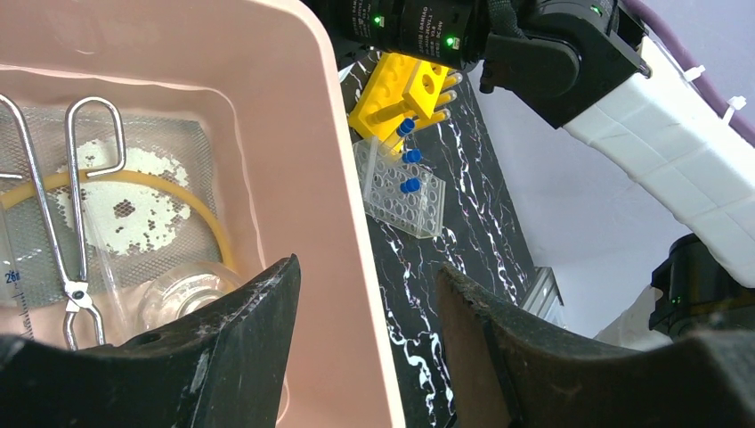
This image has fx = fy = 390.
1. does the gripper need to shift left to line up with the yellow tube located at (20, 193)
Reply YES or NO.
YES
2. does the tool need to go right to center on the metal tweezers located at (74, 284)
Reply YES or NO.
NO
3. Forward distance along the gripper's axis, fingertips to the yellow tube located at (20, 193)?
The yellow tube located at (20, 193): 6.2 cm.
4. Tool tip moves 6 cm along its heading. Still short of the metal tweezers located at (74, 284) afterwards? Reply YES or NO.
NO
